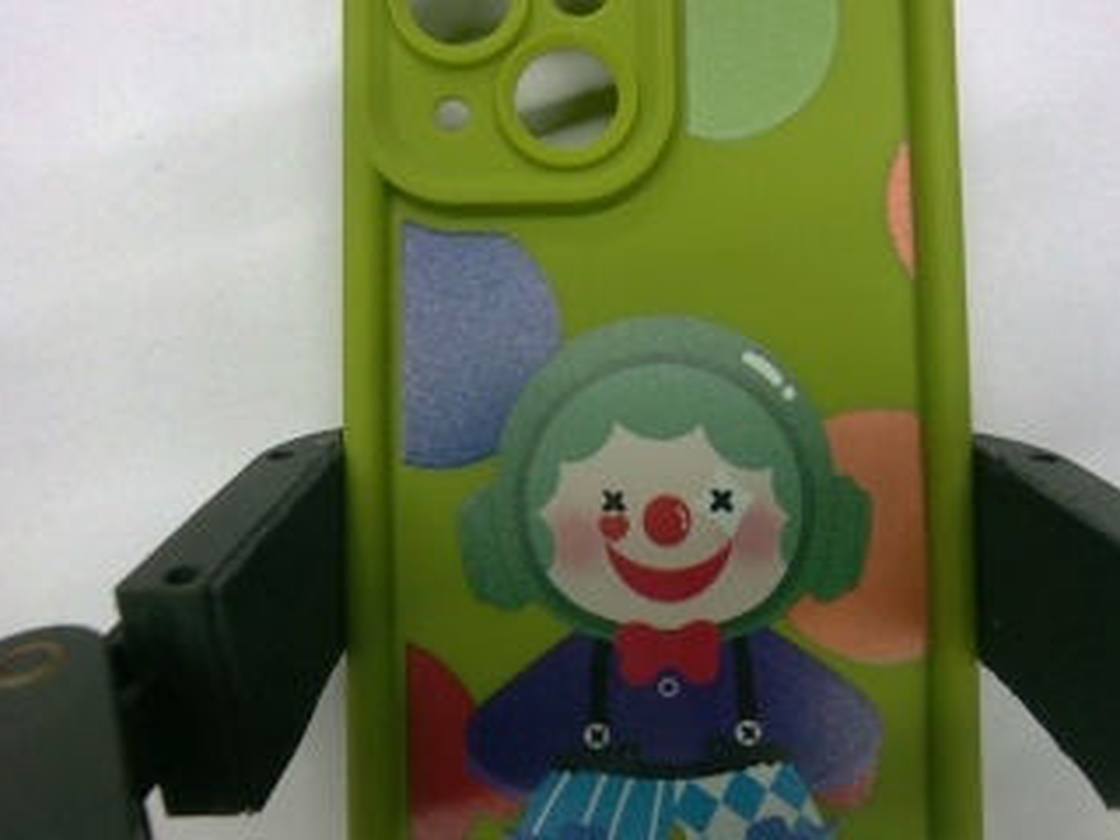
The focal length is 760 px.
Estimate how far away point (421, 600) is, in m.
0.08
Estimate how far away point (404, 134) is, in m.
0.08
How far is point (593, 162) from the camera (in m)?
0.08
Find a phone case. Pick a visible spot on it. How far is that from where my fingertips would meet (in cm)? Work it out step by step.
Where the fingertips would meet: pixel (656, 464), depth ~ 11.2 cm
Phone case: pixel (656, 386), depth ~ 8.1 cm
Ahead = object depth - fingertip depth = 8.1 - 11.2 = -3.1 cm
Right of the fingertips ~ -0.3 cm
Down from the fingertips ~ -1.0 cm
Distance = sqrt(ahead**2 + right**2 + down**2) = sqrt((-3.1)**2 + (-0.3)**2 + (-1.0)**2) = 3.3 cm
